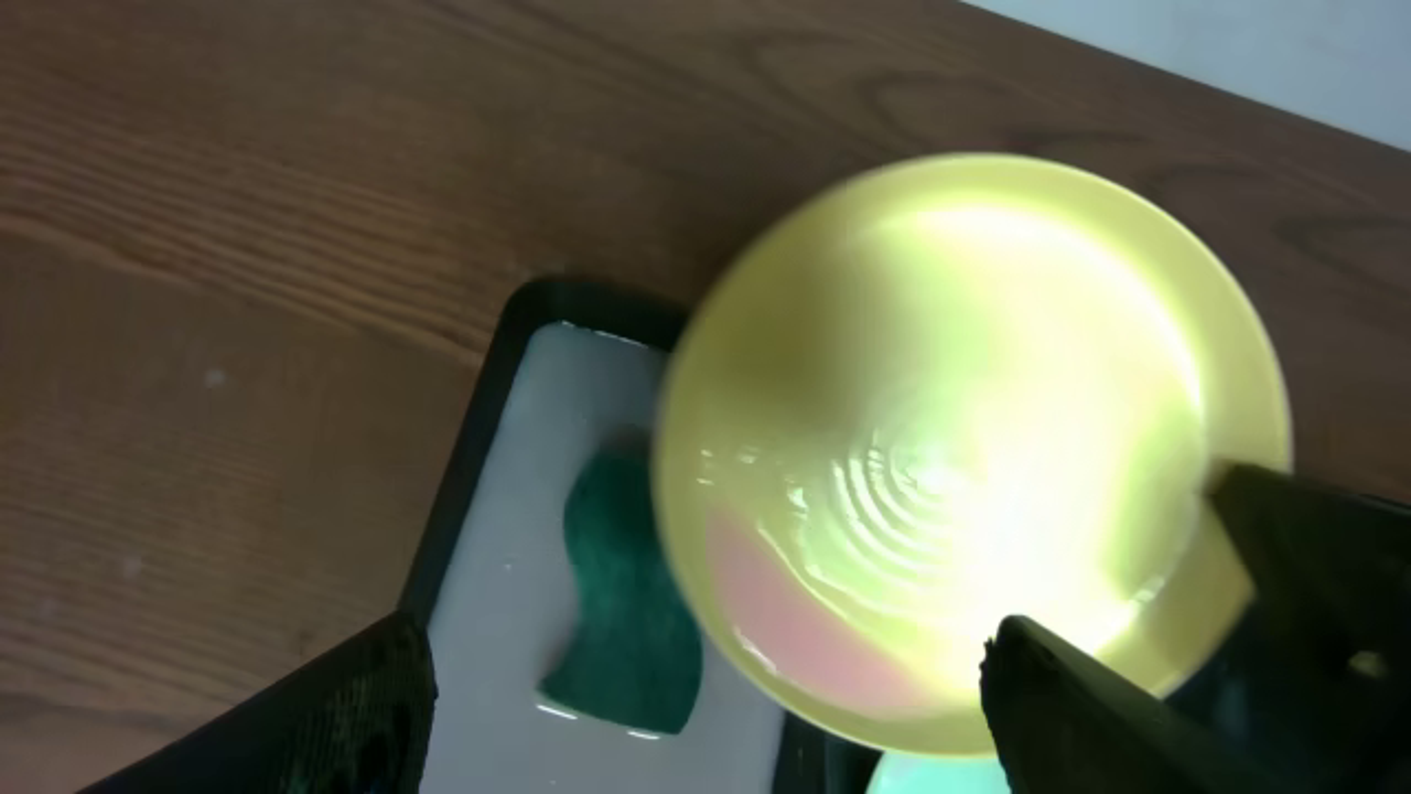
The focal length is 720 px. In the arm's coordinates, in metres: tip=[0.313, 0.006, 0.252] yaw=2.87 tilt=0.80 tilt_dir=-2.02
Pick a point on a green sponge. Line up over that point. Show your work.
Green sponge: at (625, 680)
Spot straight below the gripper: (613, 641)
Error right in the picture ≈ 0.006 m
Error up in the picture ≈ -0.016 m
Picture right, in the arm's axes = (cos(yaw), sin(yaw)) = (cos(2.87), sin(2.87)) = (-0.963, 0.268)
Picture up, in the arm's axes = (-sin(yaw), cos(yaw)) = (-0.268, -0.963)
Move = error right × picture right + error up × picture up = 0.006 × (-0.963, 0.268) + (-0.016) × (-0.268, -0.963) = (-0.001, 0.017) m
Goal = tip + move = (0.313, 0.006) + (-0.001, 0.017) = (0.312, 0.023) m
Length of the move = √((-0.001)² + 0.017²) = 0.017 m
Lined up before moving (within 0.02 m)? 0.017 < 0.02, so yes
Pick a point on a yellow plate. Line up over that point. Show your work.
Yellow plate: at (973, 376)
Spot straight below the gripper: (613, 641)
Error right in the picture ≈ 0.099 m
Error up in the picture ≈ 0.080 m
Picture right, in the arm's axes = (cos(yaw), sin(yaw)) = (cos(2.87), sin(2.87)) = (-0.963, 0.268)
Picture up, in the arm's axes = (-sin(yaw), cos(yaw)) = (-0.268, -0.963)
Move = error right × picture right + error up × picture up = 0.099 × (-0.963, 0.268) + 0.080 × (-0.268, -0.963) = (-0.117, -0.051) m
Goal = tip + move = (0.313, 0.006) + (-0.117, -0.051) = (0.196, -0.045) m
Length of the move = √((-0.117)² + (-0.051)²) = 0.128 m
Lined up before moving (within 0.02 m)? 0.128 ≥ 0.02, so no
